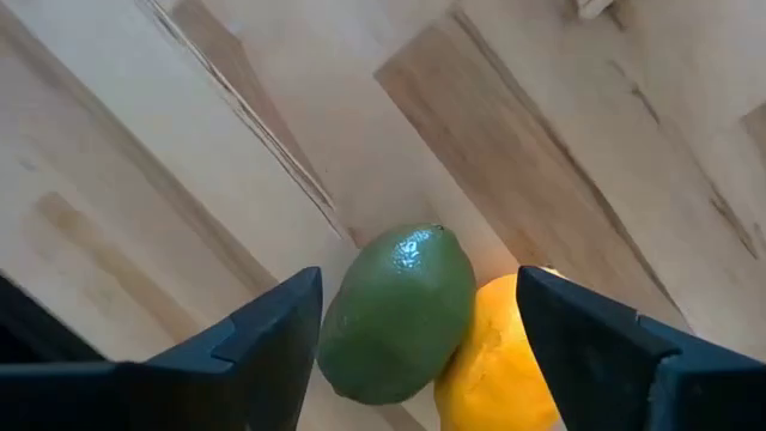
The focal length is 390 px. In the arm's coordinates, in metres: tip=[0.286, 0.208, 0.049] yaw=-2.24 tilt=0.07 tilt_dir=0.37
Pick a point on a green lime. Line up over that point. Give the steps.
Green lime: pixel (395, 314)
Where the gripper would land: (425, 244)
Offset right in the picture ≈ -0.010 m
Offset up in the picture ≈ -0.018 m
Picture right, in the arm's axes = (cos(yaw), sin(yaw)) = (cos(-2.24), sin(-2.24)) = (-0.620, -0.784)
Picture up, in the arm's axes = (-sin(yaw), cos(yaw)) = (0.784, -0.620)
Move = offset right × picture right + offset up × picture up = -0.010 × (-0.620, -0.784) + (-0.018) × (0.784, -0.620) = (-0.008, 0.019) m
New position = tip + move = (0.286, 0.208) + (-0.008, 0.019) = (0.278, 0.227) m
Length of the move = √((-0.008)² + 0.019²) = 0.021 m
Already lined up (within 0.02 m)? 0.021 ≥ 0.02, so no
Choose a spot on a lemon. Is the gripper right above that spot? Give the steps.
Lemon: pixel (497, 360)
Where the gripper would land: (425, 244)
Offset right in the picture ≈ 0.025 m
Offset up in the picture ≈ -0.040 m
Picture right, in the arm's axes = (cos(yaw), sin(yaw)) = (cos(-2.24), sin(-2.24)) = (-0.620, -0.784)
Picture up, in the arm's axes = (-sin(yaw), cos(yaw)) = (0.784, -0.620)
Move = offset right × picture right + offset up × picture up = 0.025 × (-0.620, -0.784) + (-0.040) × (0.784, -0.620) = (-0.047, 0.005) m
New position = tip + move = (0.286, 0.208) + (-0.047, 0.005) = (0.239, 0.213) m
Length of the move = √((-0.047)² + 0.005²) = 0.047 m
Lined up (within 0.02 m)? 0.047 ≥ 0.02, so no
